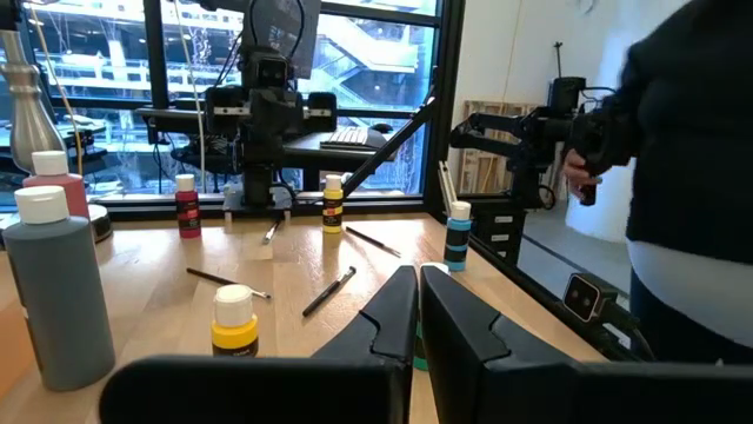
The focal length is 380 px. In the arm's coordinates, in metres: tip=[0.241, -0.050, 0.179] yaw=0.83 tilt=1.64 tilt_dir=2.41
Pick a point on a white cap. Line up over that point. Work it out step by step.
White cap: pixel (40, 200)
Spot straight below the gripper: below the image
Error right in the image ≈ -0.251 m
Error up in the image ≈ 0.160 m
Image right, in the arm's axes = (cos(yaw), sin(yaw)) = (cos(0.83), sin(0.83)) = (0.675, 0.738)
Image up, in the arm's axes = (-sin(yaw), cos(yaw)) = (-0.738, 0.675)
Move = error right · image right + error up · image up = -0.251 · (0.675, 0.738) + 0.160 · (-0.738, 0.675) = (-0.288, -0.077) m
Target = tip + move = (0.241, -0.050) + (-0.288, -0.077) = (-0.047, -0.127) m
Distance to move = √((-0.288)² + (-0.077)²) = 0.298 m
Already lined up (within 0.02 m)? 0.298 ≥ 0.02, so no
